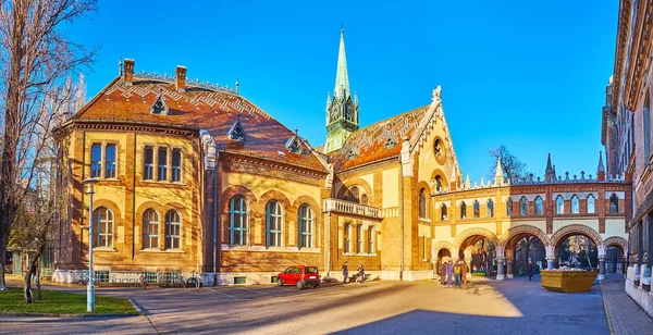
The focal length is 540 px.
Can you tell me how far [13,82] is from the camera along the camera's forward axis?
64.9ft

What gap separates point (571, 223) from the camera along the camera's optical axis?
36.9 m

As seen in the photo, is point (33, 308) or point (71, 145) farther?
point (71, 145)

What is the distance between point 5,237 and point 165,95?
54.7ft

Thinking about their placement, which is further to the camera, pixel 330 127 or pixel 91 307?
pixel 330 127

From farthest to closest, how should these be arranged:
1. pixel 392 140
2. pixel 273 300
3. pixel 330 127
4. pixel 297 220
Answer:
pixel 330 127 → pixel 392 140 → pixel 297 220 → pixel 273 300

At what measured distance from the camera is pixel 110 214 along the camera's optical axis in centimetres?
2912

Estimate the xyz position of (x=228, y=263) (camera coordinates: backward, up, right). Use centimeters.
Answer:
(-3072, -552, -565)

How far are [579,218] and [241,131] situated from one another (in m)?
23.6

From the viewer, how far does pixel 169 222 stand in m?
30.4

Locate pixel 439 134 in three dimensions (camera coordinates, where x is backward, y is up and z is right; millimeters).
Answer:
(-43375, 2686, 9116)

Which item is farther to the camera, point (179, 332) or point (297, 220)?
point (297, 220)

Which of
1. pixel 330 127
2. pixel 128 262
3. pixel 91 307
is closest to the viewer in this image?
pixel 91 307

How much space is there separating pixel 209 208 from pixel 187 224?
1.70 meters

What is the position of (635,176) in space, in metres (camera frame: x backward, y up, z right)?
(-28.16, -0.49, 16.21)

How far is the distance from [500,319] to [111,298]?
1417 cm

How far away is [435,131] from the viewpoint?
141 ft

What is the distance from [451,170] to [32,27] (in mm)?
33136

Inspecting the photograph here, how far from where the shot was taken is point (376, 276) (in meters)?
38.9

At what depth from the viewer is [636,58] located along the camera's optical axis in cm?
1866

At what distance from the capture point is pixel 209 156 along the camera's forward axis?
3022 cm

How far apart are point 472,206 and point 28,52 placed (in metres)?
30.9

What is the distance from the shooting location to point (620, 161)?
41.4m
